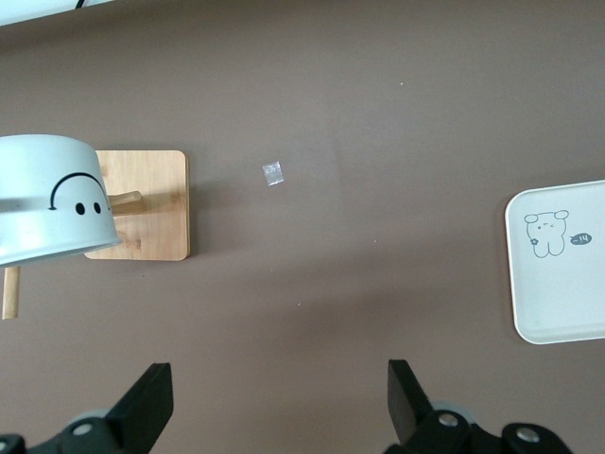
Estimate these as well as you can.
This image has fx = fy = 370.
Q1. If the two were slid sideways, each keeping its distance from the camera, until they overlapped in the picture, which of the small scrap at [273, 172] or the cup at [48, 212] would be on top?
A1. the cup

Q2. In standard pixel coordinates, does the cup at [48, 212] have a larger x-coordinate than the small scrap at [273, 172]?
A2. no

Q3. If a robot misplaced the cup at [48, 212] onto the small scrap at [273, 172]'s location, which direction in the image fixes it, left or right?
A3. left

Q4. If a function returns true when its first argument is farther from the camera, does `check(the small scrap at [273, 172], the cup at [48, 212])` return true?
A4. yes

